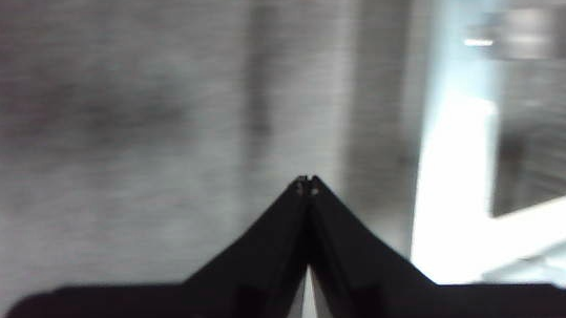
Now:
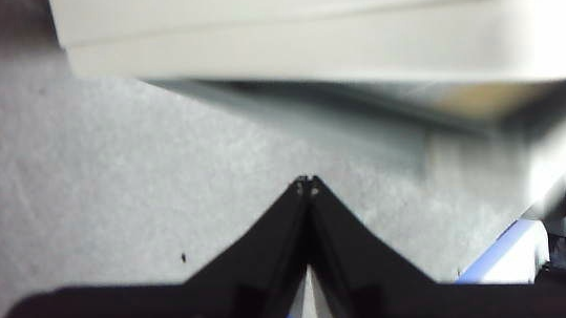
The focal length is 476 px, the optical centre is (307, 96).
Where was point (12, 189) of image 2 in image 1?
out of view
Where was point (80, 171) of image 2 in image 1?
[346, 8]
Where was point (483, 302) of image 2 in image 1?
on the gripper
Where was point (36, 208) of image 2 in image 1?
[297, 32]
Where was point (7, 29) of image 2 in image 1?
out of view
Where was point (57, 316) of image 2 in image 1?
on the gripper
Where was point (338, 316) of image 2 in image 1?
on the gripper
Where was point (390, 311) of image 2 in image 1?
on the gripper
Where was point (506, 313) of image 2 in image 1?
on the gripper
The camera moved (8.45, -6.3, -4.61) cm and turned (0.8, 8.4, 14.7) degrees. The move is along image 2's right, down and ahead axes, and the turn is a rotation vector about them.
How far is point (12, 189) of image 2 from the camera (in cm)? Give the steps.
In image 1: out of view, so can't triangulate
Depth ≈ 19.9 cm
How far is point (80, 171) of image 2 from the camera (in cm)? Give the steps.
In image 1: (346, 8)
Lens distortion: small
Corrected for the turn = (346, 8) rotated by (-0.8, -8.4, -14.7) degrees = (254, 17)
Shift in x = 254 - 80 = 174 px
Pixels from centre = 254 - 307 = -53 px
Depth = (focal length × move right - pixels from centre × move ahead) / shift = (476 × 8.45 - (-53) × (-4.61)) / 174 = (4022.2 - 244.33) / 174 = 3777.87 / 174 = 21.7 cm
